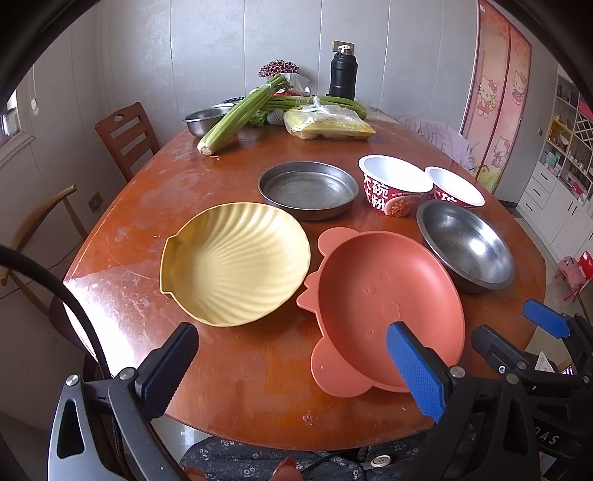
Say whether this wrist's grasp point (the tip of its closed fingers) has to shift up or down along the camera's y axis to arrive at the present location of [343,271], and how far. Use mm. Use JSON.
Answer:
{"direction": "up", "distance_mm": 23}

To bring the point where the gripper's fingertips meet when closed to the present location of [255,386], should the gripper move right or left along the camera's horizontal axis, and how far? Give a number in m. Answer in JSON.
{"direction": "left", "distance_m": 0.028}

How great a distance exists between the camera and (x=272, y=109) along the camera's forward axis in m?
0.54

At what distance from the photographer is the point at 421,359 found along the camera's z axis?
0.244 feet

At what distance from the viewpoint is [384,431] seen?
0.12 m

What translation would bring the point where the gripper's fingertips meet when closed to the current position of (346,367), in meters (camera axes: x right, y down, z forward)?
(0.034, 0.035, 0.001)

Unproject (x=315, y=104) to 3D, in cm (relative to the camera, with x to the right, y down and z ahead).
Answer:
(5.3, -39.5, 48.1)

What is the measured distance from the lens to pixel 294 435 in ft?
0.40

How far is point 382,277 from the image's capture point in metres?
0.21

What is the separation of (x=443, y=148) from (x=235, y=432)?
1.63m

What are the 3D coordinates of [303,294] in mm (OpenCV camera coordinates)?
(7, 27, 172)

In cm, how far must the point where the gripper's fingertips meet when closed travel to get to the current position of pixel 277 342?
5.4

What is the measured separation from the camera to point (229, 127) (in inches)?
16.40

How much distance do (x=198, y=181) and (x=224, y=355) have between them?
0.30m

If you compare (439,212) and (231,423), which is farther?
(439,212)

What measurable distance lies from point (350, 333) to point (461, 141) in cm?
149.6

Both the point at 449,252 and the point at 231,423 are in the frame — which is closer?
the point at 231,423

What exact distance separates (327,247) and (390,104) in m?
1.40

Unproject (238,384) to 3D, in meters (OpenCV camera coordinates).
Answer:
(-0.041, 0.094, 0.148)

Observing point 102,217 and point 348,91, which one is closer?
point 102,217

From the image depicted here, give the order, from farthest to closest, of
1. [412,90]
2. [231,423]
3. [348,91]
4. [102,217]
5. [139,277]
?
[412,90], [348,91], [102,217], [139,277], [231,423]

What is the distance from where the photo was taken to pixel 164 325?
176 mm

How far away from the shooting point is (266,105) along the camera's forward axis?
1.737 ft

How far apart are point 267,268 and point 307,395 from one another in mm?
122

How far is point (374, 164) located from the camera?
30.8 centimetres

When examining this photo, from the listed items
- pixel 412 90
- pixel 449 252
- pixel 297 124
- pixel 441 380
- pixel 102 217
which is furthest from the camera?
pixel 412 90

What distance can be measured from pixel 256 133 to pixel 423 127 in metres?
1.14
